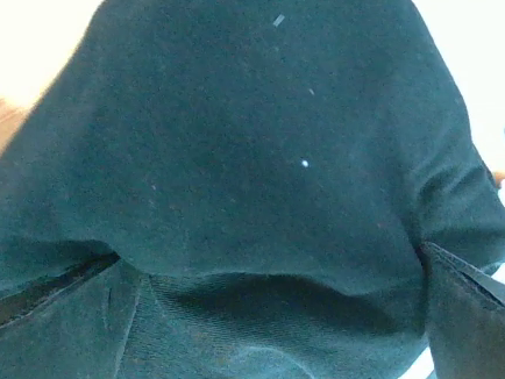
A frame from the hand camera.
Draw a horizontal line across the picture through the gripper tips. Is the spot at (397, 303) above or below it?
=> below
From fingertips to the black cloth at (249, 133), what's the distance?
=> 5 cm
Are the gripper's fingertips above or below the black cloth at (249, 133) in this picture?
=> below
